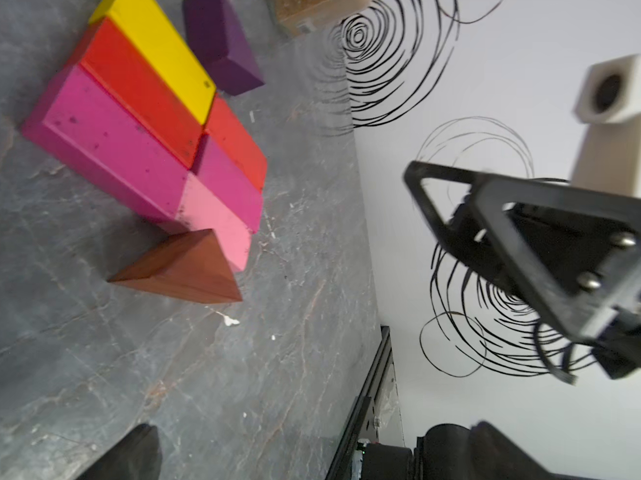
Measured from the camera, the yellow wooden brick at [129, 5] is 5.7 in away.
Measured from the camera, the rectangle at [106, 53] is 5.2 in away.
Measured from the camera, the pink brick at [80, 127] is 4.7 in away.
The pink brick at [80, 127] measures 1.2 in across.
